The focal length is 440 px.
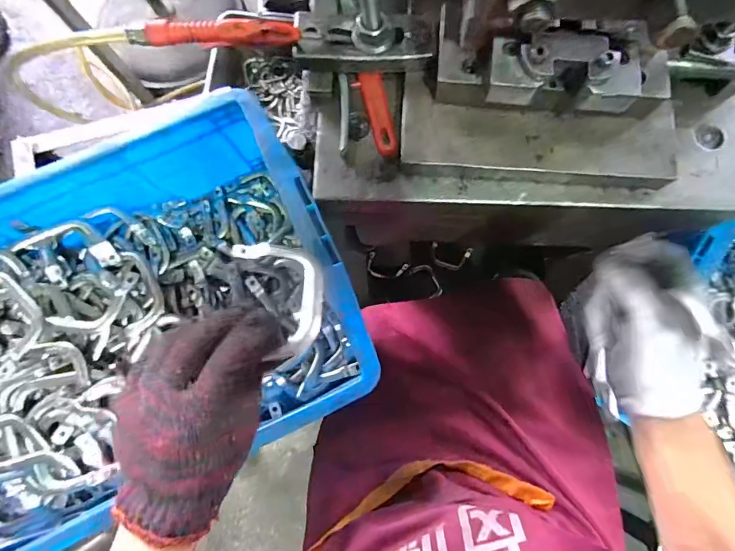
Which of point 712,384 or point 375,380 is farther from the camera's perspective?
point 712,384

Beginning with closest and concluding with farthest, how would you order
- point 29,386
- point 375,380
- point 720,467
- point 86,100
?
point 720,467
point 375,380
point 29,386
point 86,100

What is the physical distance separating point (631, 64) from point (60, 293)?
0.61 metres

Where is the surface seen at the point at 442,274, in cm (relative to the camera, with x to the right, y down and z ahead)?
(21.8, -0.5, 121.8)

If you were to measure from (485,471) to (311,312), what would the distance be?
0.28m

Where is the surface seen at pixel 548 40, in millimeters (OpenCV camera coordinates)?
(147, -190, 327)

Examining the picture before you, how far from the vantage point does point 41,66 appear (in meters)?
1.48

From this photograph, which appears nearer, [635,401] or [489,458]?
[635,401]

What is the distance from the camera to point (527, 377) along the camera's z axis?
0.54m

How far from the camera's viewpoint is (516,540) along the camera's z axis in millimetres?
379

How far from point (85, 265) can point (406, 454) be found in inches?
17.34

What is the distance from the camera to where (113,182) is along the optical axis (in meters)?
0.53

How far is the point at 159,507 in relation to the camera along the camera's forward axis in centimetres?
30.7

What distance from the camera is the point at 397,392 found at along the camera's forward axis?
1.937 ft

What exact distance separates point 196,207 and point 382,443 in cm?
39.8

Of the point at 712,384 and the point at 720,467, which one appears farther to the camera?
the point at 712,384

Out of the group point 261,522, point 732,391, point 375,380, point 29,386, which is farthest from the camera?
point 261,522

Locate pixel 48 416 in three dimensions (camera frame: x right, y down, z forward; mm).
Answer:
(-327, 144, 491)

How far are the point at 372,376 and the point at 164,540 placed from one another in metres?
0.19

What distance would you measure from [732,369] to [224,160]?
71.5 cm

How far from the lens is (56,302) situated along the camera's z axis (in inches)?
19.91

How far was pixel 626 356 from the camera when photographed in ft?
0.98

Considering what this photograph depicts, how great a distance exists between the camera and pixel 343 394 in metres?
0.41
